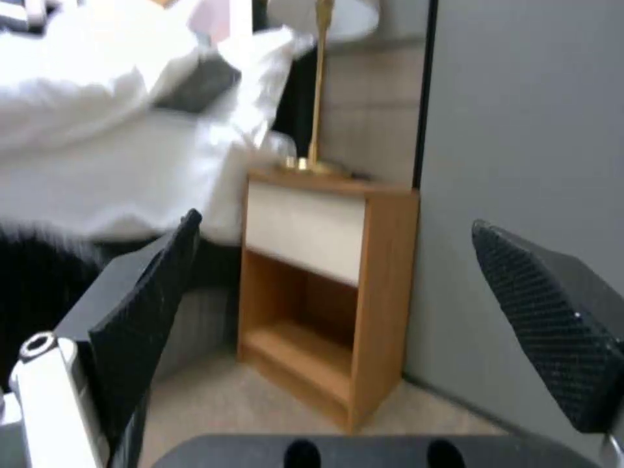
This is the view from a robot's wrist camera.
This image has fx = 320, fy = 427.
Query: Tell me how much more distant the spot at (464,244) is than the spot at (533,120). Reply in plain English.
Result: About 116 mm.
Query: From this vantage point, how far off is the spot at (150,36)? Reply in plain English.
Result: 711 mm, roughly.
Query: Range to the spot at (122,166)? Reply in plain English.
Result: Roughly 660 mm from the viewpoint.
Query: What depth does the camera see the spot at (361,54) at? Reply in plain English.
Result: The spot at (361,54) sits about 1007 mm away.
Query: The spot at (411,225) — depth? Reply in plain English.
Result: About 891 mm.
